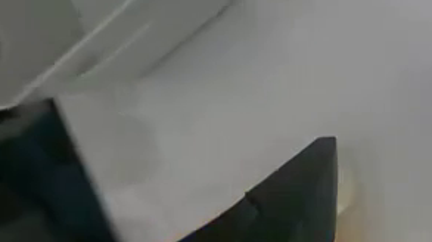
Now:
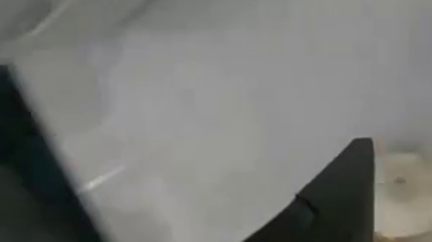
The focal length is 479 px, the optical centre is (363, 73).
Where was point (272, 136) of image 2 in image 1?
[256, 150]
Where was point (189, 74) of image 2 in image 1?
[196, 105]
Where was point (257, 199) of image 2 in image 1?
hidden
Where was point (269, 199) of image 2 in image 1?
hidden
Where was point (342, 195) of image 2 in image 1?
on the gripper
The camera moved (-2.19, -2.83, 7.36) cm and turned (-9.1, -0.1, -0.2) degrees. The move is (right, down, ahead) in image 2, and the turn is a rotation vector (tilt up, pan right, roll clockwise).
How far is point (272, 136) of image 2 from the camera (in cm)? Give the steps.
Same point in image 1: (256, 150)
Lens distortion: small
Without the rotation = (256, 150) rotated by (9.1, 0.1, 0.2) degrees = (258, 73)
Parallax in y = 73 − 136 = -63 px
Pixels from centre = 73 − 73 = 0 px
Depth = (focal length × move down − pixels from centre × move ahead) ÷ parallax = (479 × (-2.83) − 0 × 7.36) ÷ (-63) = (-1355.57 − 0) ÷ (-63) = -1355.57 ÷ (-63) = 21.5 cm
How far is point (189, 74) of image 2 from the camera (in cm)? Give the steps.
Same point in image 1: (196, 105)
Lens distortion: small
Without the rotation = (196, 105) rotated by (9.1, 0.1, 0.2) degrees = (197, 28)
Parallax in y = 28 − 74 = -46 px
Pixels from centre = 28 − 73 = -45 px
Depth = (focal length × move down − pixels from centre × move ahead) ÷ parallax = (479 × (-2.83) − (-45) × 7.36) ÷ (-46) = (-1355.57 − (-331.2)) ÷ (-46) = -1024.37 ÷ (-46) = 22.3 cm
